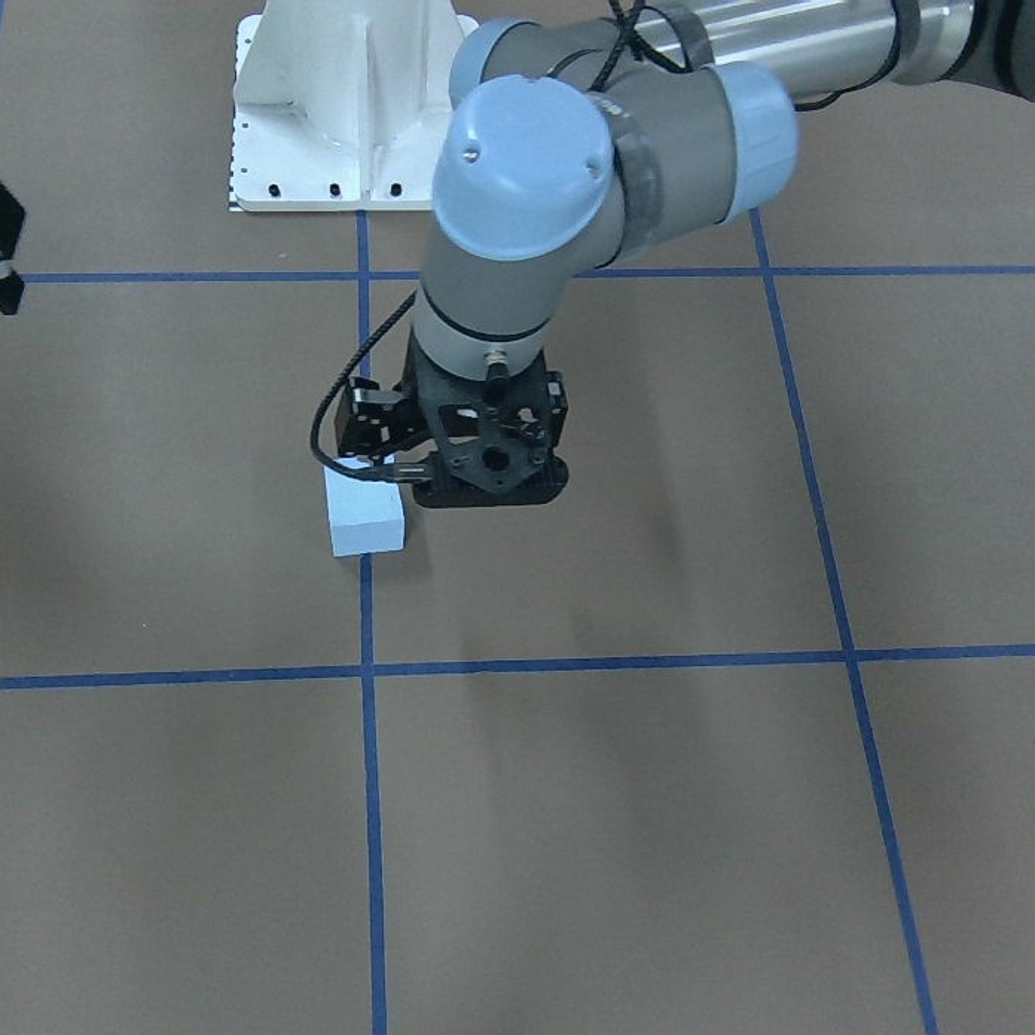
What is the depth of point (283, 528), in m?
0.883
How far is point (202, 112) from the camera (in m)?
1.074
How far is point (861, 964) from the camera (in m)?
0.753
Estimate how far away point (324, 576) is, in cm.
86.7
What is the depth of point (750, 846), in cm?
79.0
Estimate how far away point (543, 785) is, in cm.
80.2
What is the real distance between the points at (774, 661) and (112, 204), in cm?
75.9
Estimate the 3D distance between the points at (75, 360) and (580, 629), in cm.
51.8
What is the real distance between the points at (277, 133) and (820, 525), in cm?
66.0
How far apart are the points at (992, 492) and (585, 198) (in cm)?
66.3
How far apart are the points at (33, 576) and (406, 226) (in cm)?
49.0
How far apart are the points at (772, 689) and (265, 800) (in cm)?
41.9
